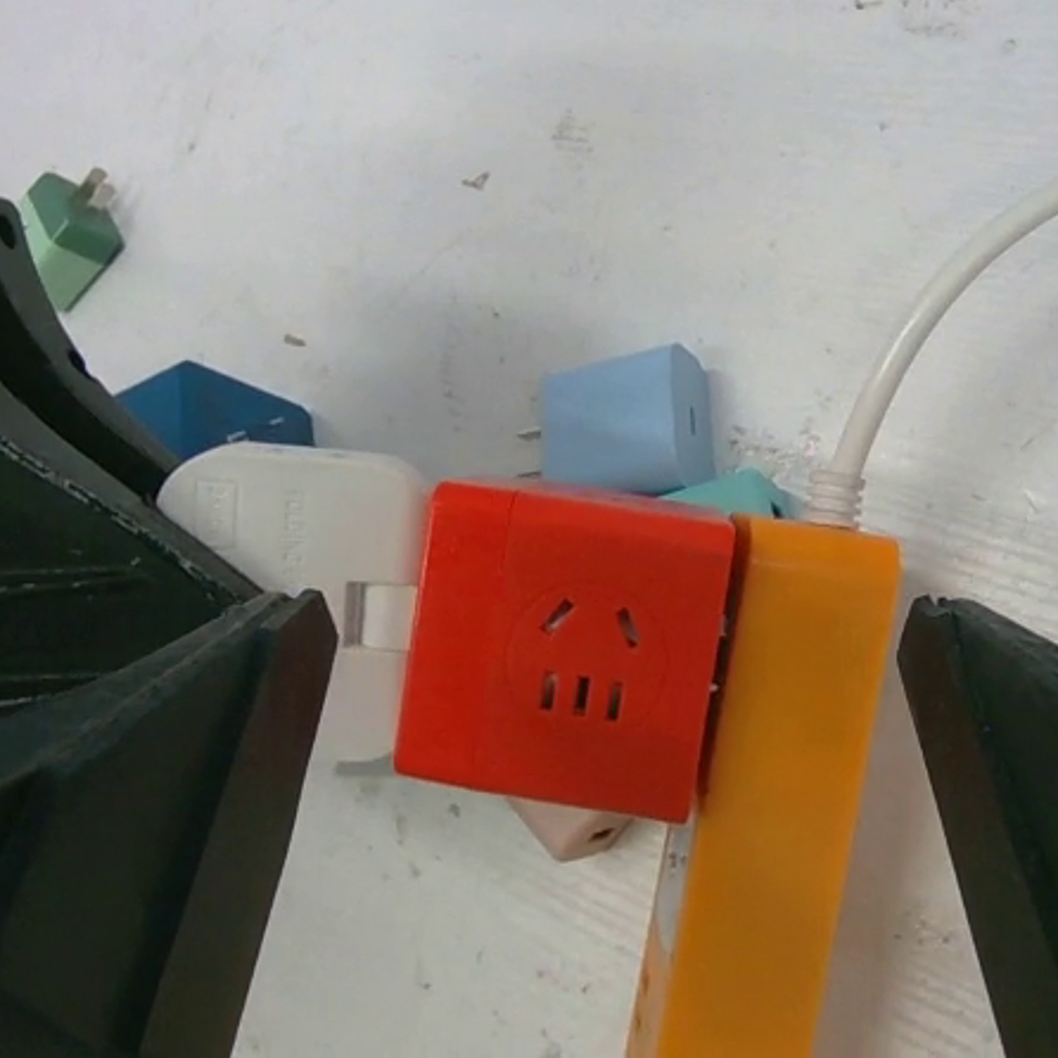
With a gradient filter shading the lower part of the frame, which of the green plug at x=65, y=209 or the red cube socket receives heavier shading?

the red cube socket

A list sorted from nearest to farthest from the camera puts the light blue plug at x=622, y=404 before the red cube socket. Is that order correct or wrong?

wrong

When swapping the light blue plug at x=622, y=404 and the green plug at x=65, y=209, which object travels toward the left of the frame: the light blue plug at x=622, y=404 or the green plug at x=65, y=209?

the light blue plug

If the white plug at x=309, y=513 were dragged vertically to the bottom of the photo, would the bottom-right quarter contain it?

no

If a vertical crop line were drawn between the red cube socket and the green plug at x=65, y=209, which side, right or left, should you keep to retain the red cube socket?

right

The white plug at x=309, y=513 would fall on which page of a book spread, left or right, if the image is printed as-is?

left

